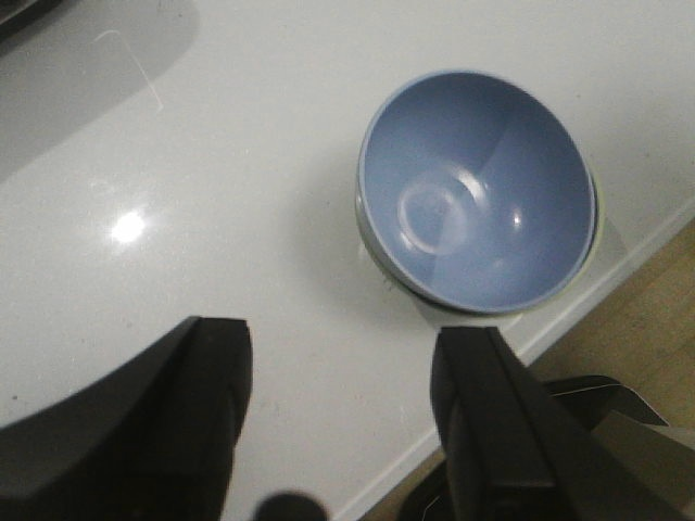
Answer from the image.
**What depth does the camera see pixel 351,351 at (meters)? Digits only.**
0.32

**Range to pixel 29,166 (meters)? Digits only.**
0.37

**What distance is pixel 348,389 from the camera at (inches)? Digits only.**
12

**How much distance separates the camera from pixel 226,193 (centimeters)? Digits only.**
36

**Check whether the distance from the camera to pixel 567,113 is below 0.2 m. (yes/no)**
no

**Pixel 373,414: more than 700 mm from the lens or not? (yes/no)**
no

